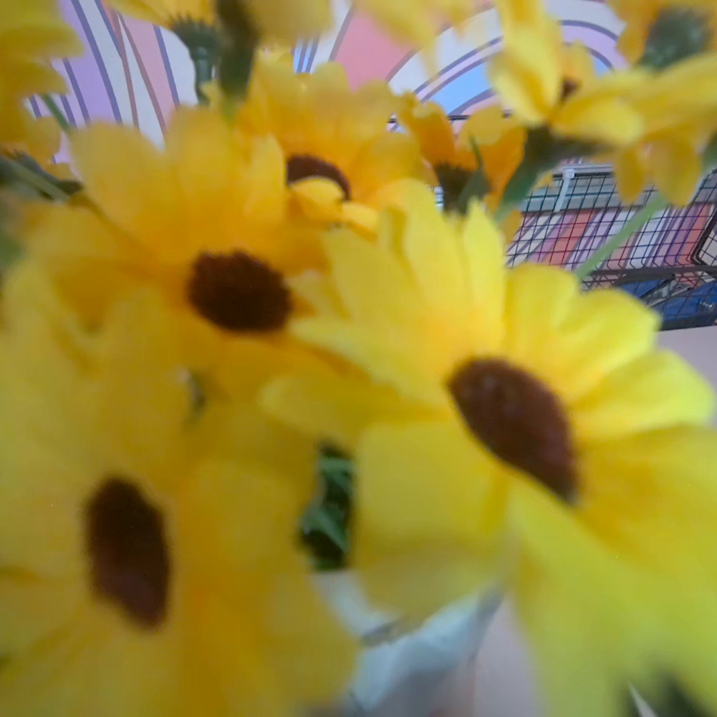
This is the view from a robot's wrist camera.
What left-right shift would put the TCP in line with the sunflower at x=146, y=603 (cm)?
That's 3.1 centimetres left.
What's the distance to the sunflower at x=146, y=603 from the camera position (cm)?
Its depth is about 6.0 centimetres.
